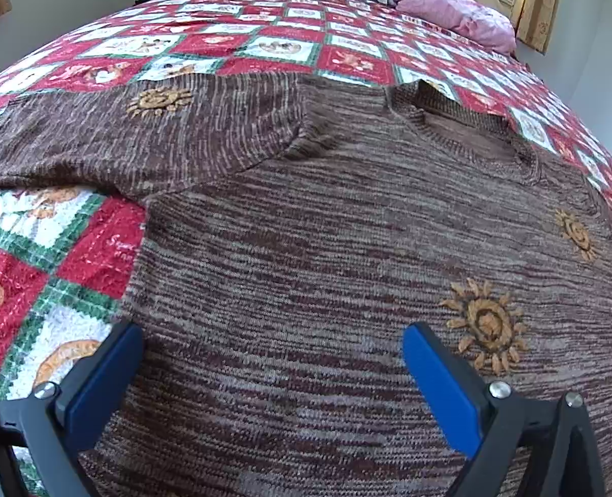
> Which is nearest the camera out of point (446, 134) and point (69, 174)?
Point (69, 174) is closest.
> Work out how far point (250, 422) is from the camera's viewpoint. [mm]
Its depth is about 89 millimetres.
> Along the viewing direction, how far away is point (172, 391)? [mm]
Maybe 90 millimetres.
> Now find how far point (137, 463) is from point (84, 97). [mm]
294 millimetres or so.
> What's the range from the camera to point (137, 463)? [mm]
Close to 70 millimetres.
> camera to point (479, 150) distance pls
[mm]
I'd say 240 millimetres.
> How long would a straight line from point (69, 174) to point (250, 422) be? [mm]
Somewhere around 163 millimetres.
